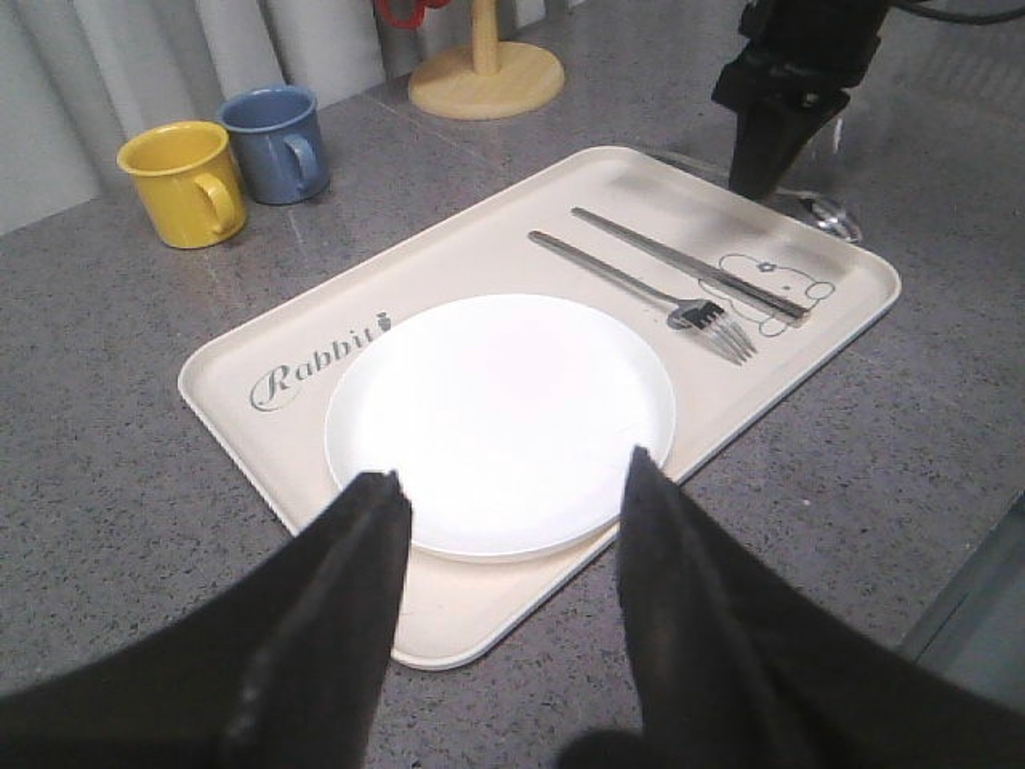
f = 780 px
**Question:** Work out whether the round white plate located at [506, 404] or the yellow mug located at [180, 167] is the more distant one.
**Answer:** the yellow mug

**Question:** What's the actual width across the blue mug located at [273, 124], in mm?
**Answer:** 63 millimetres

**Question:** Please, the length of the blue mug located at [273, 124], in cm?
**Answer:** 9.1 centimetres

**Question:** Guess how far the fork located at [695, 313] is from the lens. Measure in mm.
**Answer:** 482 millimetres

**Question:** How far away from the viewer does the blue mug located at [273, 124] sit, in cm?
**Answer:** 62.3 centimetres

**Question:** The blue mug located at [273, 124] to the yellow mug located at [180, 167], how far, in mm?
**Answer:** 80 millimetres

